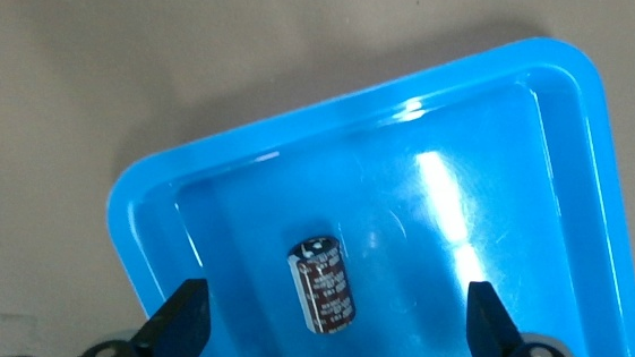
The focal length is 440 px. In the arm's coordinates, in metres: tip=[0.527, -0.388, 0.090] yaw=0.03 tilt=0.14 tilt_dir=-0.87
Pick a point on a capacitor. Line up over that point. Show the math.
Capacitor: pixel (315, 258)
Spot straight below the gripper: (333, 213)
Gap right in the picture ≈ -0.010 m
Gap up in the picture ≈ -0.016 m
Picture right, in the arm's axes = (cos(yaw), sin(yaw)) = (cos(0.03), sin(0.03)) = (1.000, 0.030)
Picture up, in the arm's axes = (-sin(yaw), cos(yaw)) = (-0.030, 1.000)
Move = gap right * picture right + gap up * picture up = -0.010 * (1.000, 0.030) + (-0.016) * (-0.030, 1.000) = (-0.010, -0.016) m
New position = tip + move = (0.527, -0.388) + (-0.010, -0.016) = (0.517, -0.404) m
Length of the move = sqrt((-0.010)^2 + (-0.016)^2) = 0.019 m
Lined up before the move (within 0.02 m)? 0.019 < 0.02, so yes
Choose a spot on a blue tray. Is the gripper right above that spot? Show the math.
Blue tray: pixel (458, 172)
Spot straight below the gripper: (333, 213)
Gap right in the picture ≈ 0.075 m
Gap up in the picture ≈ 0.021 m
Picture right, in the arm's axes = (cos(yaw), sin(yaw)) = (cos(0.03), sin(0.03)) = (1.000, 0.030)
Picture up, in the arm's axes = (-sin(yaw), cos(yaw)) = (-0.030, 1.000)
Move = gap right * picture right + gap up * picture up = 0.075 * (1.000, 0.030) + 0.021 * (-0.030, 1.000) = (0.074, 0.023) m
New position = tip + move = (0.527, -0.388) + (0.074, 0.023) = (0.601, -0.365) m
Length of the move = sqrt(0.074^2 + 0.023^2) = 0.077 m
Lined up (within 0.02 m)? 0.077 >= 0.02, so no
